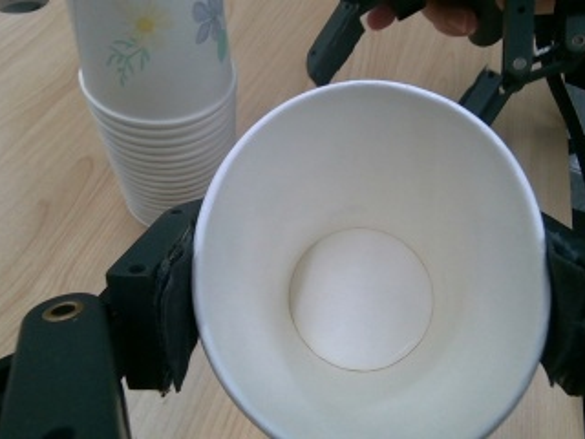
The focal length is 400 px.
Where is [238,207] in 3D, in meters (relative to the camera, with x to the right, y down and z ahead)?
(-0.012, -0.003, 0.092)

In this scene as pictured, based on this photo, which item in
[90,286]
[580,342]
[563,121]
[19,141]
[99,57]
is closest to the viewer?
[580,342]

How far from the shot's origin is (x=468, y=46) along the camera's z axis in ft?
1.377

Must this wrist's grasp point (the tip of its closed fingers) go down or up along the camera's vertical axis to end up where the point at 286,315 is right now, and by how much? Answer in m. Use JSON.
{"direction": "down", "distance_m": 0.023}

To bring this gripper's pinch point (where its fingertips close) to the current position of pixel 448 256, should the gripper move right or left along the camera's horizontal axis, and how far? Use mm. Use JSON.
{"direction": "right", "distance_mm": 30}

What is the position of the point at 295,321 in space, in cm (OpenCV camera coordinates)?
(0.1, 3.3, 13.0)

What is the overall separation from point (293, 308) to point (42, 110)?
0.273 meters

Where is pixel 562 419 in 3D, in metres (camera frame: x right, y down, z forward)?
(0.154, 0.115, 0.219)

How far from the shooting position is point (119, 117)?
7.04 inches

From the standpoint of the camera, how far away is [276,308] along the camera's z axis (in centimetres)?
11.8

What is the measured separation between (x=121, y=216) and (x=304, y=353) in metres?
0.187

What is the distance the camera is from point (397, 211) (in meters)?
0.124

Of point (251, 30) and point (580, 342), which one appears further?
point (251, 30)

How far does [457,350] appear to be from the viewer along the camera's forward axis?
0.305 ft

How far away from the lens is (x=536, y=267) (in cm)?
7.9

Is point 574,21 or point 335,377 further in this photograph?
point 574,21

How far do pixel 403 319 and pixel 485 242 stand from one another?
1.64 inches

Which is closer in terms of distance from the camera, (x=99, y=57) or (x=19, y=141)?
(x=99, y=57)

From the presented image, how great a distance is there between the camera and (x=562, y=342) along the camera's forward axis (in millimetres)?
72

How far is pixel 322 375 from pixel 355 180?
5.5 centimetres

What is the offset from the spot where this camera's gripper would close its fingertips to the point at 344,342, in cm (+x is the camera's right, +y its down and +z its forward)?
(0.2, 3.1, 1.0)

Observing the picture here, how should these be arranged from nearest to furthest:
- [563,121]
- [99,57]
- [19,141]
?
[99,57] < [19,141] < [563,121]

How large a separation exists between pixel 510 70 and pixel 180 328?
0.555ft

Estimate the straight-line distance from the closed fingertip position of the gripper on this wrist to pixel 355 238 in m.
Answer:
0.028

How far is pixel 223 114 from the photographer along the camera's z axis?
0.654ft

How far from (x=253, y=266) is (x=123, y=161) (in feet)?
0.446

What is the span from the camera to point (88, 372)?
0.178 ft
